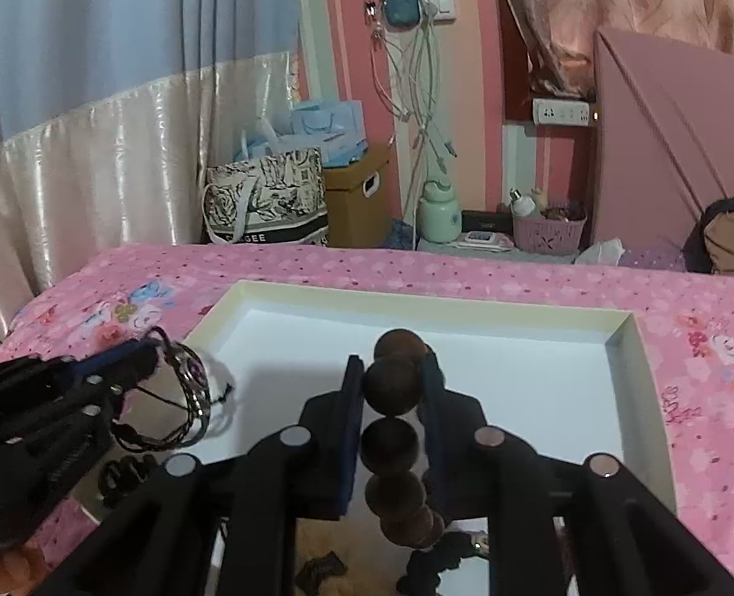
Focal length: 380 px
1. How far does the point at x=656, y=318 lie from the point of view of this shot?
Relative to the camera, the point at x=656, y=318 sits at a depth of 24.8 cm.
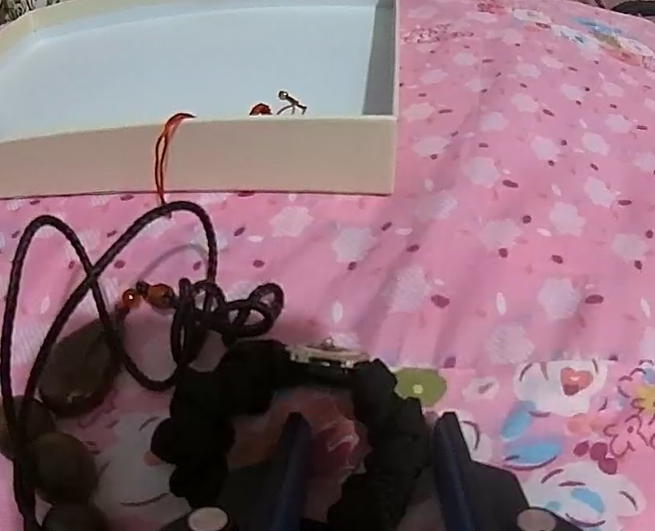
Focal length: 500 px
2. How far does the point at x=21, y=114 lie from the point of view of this shot?
Relative to the camera, the point at x=21, y=114 sits at a depth of 27.0 cm.
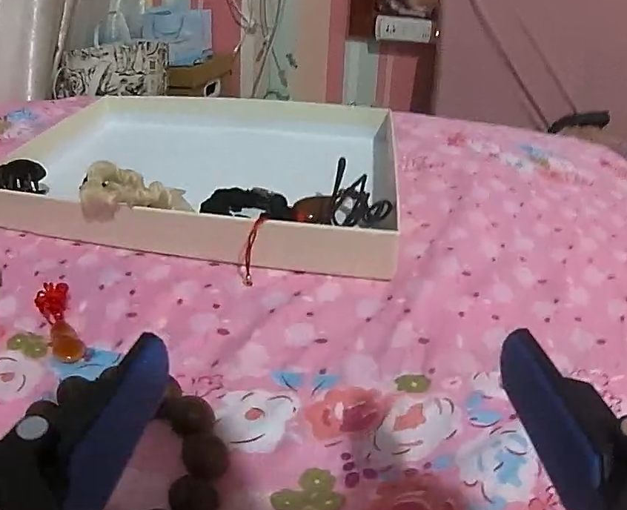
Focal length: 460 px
3. How far does the point at x=517, y=362 lie from the point of view of this shot?
Relative to the camera, the point at x=517, y=362 sits at a depth of 10.0 cm.
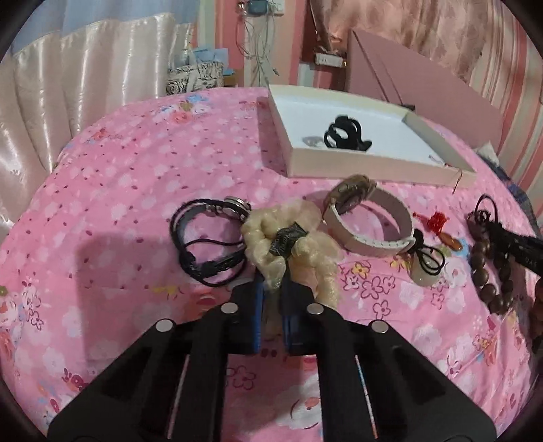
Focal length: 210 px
4. How far does the point at x=138, y=76 lie from the point of view of this shot?
Relative to the camera, the point at x=138, y=76 sits at a depth of 37.4 cm.
